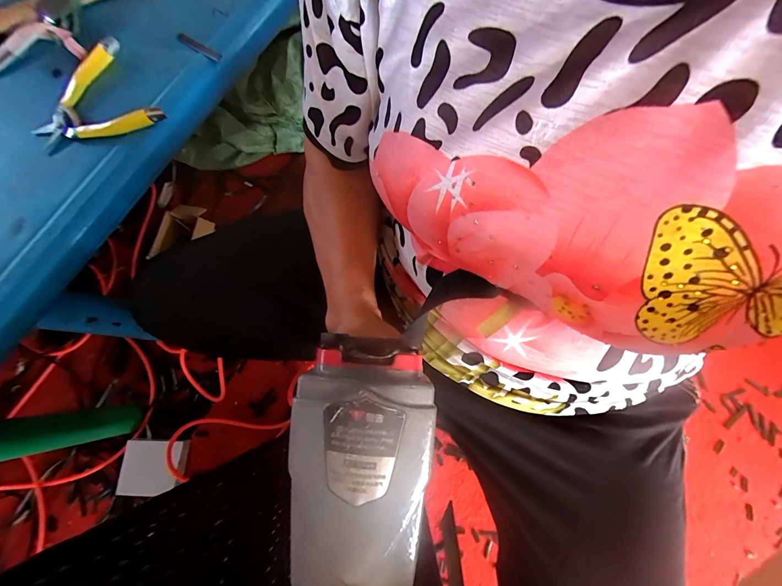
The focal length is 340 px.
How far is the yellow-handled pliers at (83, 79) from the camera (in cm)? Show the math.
Edges: (32, 132), (165, 115)
Actual size across the view ≈ 14.2 cm
Apparent size = √((165 − 32)² + (132 − 115)²) = 134 px
Distance from the camera = focal length × actual size / apparent size = 340 × 14.2 / 134 = 36.0 cm
